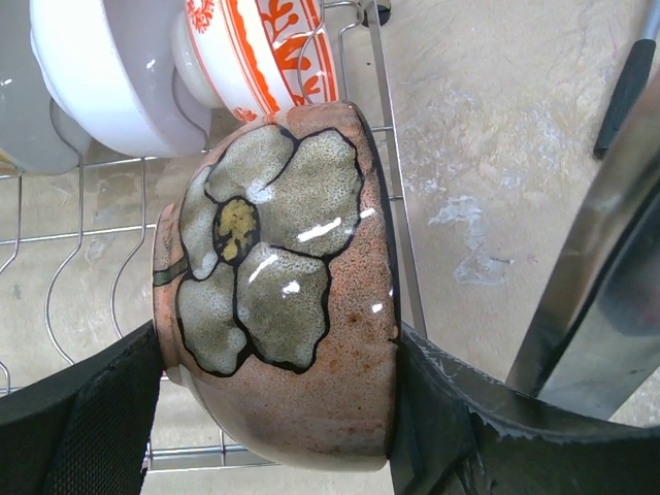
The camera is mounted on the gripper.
how far away is the point at <245, 264> from the camera in this shot
Report lengths in inches. Answer in JSON. -> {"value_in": 4.6}
Where along the depth axis is the point at <75, 52>, counting from the camera, in inches? Answer in JSON. -> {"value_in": 6.7}
I want to know how far the point at <262, 176> is from the camera. Report lengths in inches. Answer in JSON. -> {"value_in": 4.8}
Report the depth value at the point at <277, 88>. Report lengths in inches. Answer in JSON. -> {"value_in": 7.0}
Camera-wise, the point at <281, 209> or the point at <197, 451>, which is closer? Answer in JSON. -> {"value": "point at <281, 209>"}
depth of the point at <137, 127>
Report lengths in inches. Answer in JSON. -> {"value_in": 7.6}
How far apart, point to point, are the point at <245, 264> and the point at <197, 451>, in inches? Answer in JSON. -> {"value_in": 7.5}
